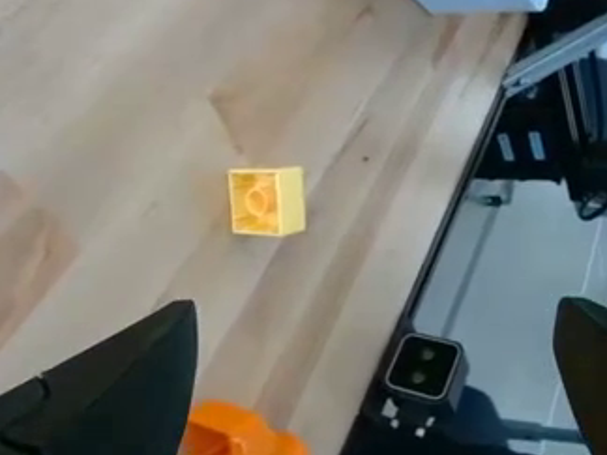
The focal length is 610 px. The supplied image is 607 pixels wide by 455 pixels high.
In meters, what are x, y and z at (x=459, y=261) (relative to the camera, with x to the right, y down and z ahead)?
(0.654, 0.140, 2.515)

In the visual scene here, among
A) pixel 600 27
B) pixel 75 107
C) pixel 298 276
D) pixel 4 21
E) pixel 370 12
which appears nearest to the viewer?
pixel 4 21

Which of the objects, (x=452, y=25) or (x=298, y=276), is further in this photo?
(x=452, y=25)

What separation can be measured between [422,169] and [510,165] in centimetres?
37.7

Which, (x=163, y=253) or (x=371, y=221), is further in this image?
(x=371, y=221)

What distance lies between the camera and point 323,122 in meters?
0.359

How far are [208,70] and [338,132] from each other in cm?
10.8

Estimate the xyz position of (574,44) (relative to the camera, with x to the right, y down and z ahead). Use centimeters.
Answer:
(26.9, -18.2, 58.7)

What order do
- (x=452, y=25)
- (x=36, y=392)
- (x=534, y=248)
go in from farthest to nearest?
(x=534, y=248), (x=452, y=25), (x=36, y=392)

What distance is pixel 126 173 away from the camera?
0.254 meters

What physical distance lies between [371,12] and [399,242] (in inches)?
6.33

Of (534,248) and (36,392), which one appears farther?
(534,248)

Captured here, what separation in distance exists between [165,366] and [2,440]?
3.1cm

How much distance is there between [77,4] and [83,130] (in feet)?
0.156

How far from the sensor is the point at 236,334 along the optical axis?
0.311m

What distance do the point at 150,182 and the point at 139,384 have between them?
191 mm

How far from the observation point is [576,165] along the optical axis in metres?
0.755

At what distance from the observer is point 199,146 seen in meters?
0.284

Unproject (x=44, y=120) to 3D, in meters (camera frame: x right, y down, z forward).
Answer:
(-0.095, -0.039, 0.225)

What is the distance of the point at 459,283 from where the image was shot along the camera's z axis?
252.6cm

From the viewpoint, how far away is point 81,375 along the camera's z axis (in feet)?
0.251

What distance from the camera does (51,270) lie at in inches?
9.07

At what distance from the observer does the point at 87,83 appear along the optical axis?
23.7 centimetres
